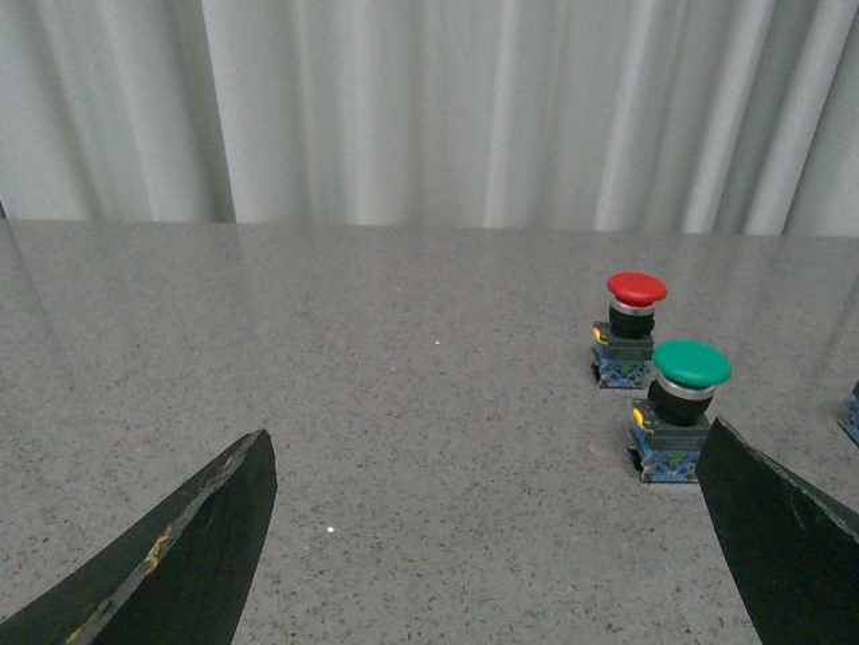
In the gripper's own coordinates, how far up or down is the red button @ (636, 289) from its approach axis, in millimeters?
down: 84 mm
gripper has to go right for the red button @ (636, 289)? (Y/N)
Y
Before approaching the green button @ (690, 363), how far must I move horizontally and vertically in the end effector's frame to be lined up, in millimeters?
right: 124 mm / down: 85 mm
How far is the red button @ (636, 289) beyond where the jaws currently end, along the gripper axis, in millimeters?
235 mm
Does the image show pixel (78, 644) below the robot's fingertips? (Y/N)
Y
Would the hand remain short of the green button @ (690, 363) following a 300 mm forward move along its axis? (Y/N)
N
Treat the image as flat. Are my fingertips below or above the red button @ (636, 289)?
below
